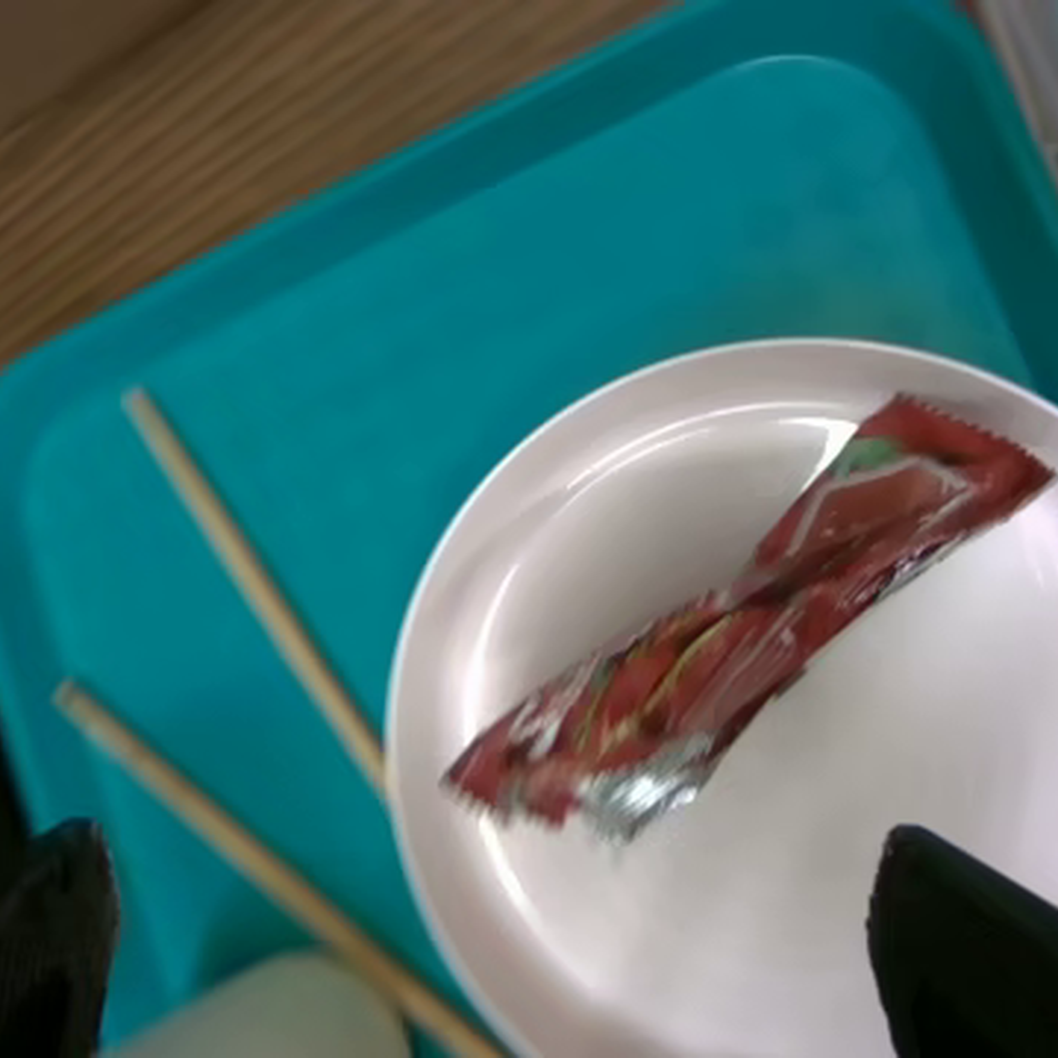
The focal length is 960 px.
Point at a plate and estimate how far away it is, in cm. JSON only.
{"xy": [1035, 709], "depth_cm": 20.8}
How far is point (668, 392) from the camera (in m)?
0.223
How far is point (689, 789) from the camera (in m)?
0.224
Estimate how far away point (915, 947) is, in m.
0.085
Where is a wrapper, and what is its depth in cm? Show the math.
Location: (603, 750)
Edges: (525, 816), (992, 435)
Size in pixels = √((992 - 525)² + (816 - 435)²) = 603 px
Physical size ≈ 12.9 cm
Distance from the camera = focal length · physical size / size in pixels = 960 · 12.9 / 603 = 20.5 cm
